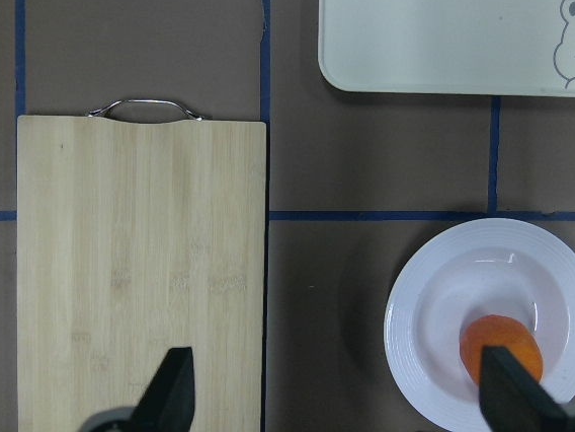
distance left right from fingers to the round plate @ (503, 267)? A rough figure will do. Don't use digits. twenty centimetres to the right
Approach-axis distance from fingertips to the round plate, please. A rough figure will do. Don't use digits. thirty-two centimetres
